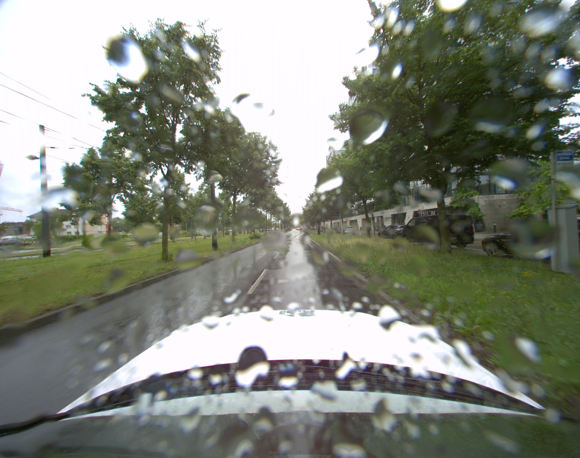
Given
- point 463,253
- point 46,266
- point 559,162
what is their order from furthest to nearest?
1. point 46,266
2. point 463,253
3. point 559,162

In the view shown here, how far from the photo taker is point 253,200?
90.1 feet

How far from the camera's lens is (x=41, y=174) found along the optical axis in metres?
14.3

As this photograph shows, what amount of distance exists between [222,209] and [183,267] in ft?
138

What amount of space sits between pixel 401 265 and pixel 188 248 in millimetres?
16313

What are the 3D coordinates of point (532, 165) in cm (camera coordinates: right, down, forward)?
(656, -168, 597)

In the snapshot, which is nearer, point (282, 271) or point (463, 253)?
point (282, 271)

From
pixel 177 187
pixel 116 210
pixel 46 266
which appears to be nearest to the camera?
pixel 46 266

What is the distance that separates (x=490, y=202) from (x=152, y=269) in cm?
3526

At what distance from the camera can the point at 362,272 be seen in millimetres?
6927

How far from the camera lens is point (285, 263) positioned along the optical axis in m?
9.30

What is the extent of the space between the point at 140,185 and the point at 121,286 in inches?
802

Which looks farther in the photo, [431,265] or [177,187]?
[177,187]

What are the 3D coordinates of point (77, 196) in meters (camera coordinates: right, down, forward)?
(-28.42, -4.03, 28.55)

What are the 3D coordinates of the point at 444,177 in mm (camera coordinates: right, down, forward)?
(5548, -1812, 7977)

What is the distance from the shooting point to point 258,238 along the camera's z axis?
94.2 ft

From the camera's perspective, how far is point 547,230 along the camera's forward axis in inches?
228

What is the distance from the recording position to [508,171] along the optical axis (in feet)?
23.2

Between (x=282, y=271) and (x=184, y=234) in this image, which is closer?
(x=282, y=271)

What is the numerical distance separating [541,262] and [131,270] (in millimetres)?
13391

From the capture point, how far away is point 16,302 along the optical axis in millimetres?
4771

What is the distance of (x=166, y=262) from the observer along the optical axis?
9105mm

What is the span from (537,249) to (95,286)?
38.1 ft
